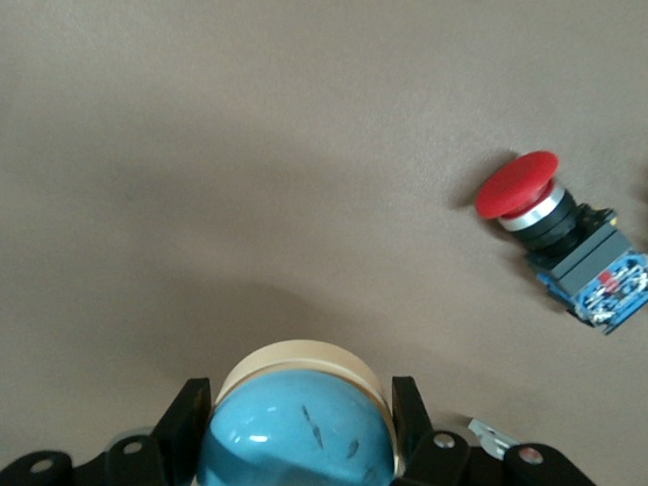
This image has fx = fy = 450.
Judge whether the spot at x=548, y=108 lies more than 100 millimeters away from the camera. Yes.
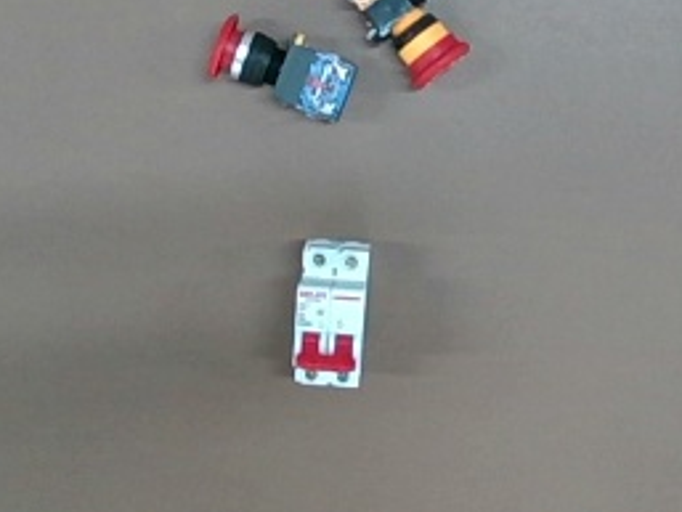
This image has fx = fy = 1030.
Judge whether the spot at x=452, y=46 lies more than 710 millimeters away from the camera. No.
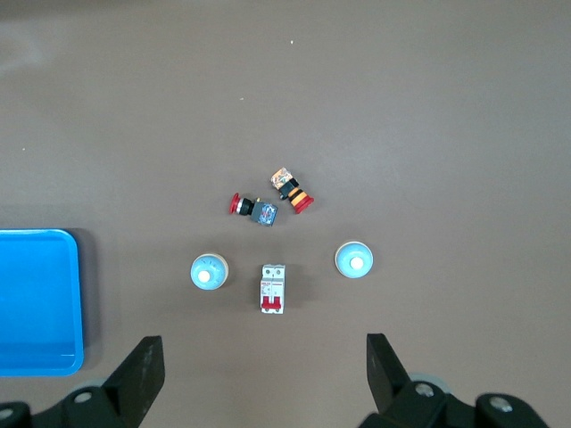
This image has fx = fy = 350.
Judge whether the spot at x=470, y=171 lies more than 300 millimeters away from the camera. Yes.
